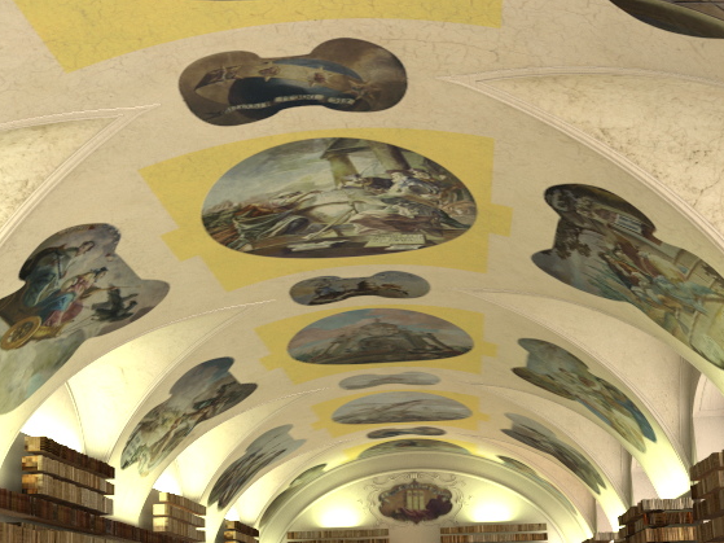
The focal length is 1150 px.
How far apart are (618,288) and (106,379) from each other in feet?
31.5

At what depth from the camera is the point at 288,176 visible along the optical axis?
15.0 m

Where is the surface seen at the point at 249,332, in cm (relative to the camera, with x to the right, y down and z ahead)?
(-210, 113, 2135)

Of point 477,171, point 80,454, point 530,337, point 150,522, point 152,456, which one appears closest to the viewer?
point 477,171

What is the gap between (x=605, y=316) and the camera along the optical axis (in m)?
19.9

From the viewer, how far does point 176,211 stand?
1530 cm

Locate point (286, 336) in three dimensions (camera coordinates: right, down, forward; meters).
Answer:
(-1.47, 1.26, 22.35)

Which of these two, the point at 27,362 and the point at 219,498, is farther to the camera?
the point at 219,498

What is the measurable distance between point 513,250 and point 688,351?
2.86 m

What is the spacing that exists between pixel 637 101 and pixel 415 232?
551 cm

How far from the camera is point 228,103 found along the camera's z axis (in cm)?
1282

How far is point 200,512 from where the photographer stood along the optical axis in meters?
28.1

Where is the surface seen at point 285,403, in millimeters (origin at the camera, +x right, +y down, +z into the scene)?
(-1860, 3219, 27815)

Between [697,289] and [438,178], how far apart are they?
11.5 feet

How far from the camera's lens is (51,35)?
10.7 m

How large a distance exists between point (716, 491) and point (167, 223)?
26.0 ft

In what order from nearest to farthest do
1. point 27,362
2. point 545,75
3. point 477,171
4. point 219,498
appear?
1. point 545,75
2. point 477,171
3. point 27,362
4. point 219,498

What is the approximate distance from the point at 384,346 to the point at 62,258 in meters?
10.5

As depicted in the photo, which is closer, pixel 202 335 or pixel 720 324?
pixel 720 324

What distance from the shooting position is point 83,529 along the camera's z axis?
19574 mm

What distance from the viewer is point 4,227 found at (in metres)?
13.5

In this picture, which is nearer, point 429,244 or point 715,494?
point 715,494

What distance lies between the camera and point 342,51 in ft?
39.0
